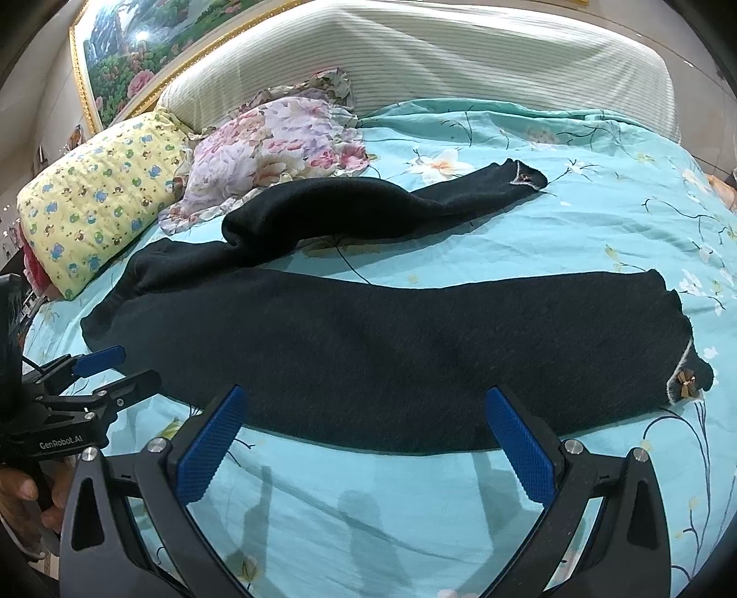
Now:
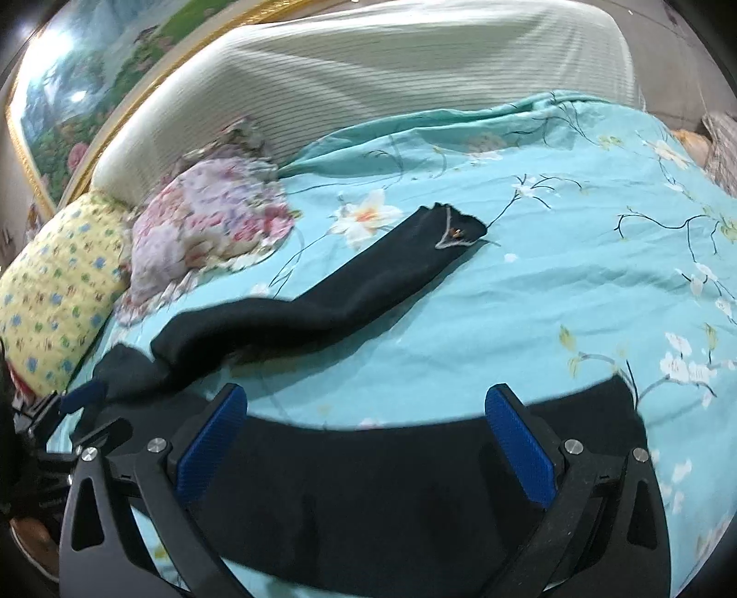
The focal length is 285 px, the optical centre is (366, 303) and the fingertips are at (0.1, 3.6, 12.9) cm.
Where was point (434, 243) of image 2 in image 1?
[507, 182]
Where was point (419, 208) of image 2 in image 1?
[491, 164]
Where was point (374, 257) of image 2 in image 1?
[457, 184]
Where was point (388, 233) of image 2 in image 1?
[465, 175]
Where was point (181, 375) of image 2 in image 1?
[255, 248]
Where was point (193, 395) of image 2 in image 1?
[260, 270]
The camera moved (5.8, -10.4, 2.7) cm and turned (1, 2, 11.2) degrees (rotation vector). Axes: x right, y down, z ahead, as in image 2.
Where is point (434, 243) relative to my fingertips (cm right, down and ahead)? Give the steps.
In image 1: (507, 182)
Lens distortion: too large to triangulate
Depth by eye ≈ 25.1 cm
Right of the camera ≈ 6.2 cm
Down from the camera ≈ -5.5 cm
From the fingertips = (right, down, depth) − fingertips = (6.2, -5.5, 25.1) − (0.1, 3.6, 12.9) = (6.1, -9.1, 12.2) cm
Is that point where the fingertips would close? no
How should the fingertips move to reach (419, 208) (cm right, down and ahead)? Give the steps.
In image 1: (491, 164)
Lens distortion: too large to triangulate
Depth by eye ≈ 31.1 cm
Right of the camera ≈ 6.2 cm
Down from the camera ≈ -10.9 cm
From the fingertips = (right, down, depth) − fingertips = (6.2, -10.9, 31.1) − (0.1, 3.6, 12.9) = (6.1, -14.5, 18.2) cm
Is that point where the fingertips would close? no
